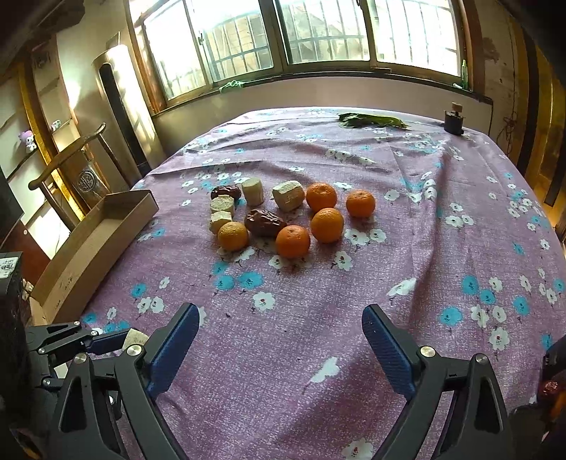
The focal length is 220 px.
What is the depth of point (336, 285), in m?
0.18
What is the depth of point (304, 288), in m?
0.19
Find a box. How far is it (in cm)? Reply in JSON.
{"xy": [99, 240], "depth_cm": 30.5}
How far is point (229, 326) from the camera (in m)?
0.17
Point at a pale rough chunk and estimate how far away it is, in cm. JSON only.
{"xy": [287, 194], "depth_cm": 24.8}
